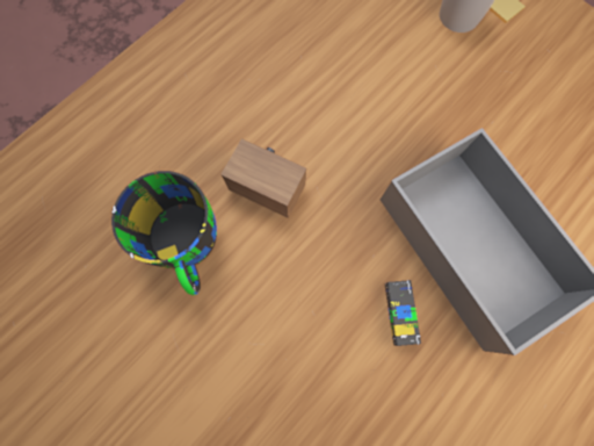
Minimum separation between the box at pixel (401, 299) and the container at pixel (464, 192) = 1.0 inches
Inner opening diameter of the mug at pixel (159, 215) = 3.2 inches
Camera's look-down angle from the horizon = 75°
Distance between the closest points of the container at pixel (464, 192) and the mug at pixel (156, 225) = 6.9 inches
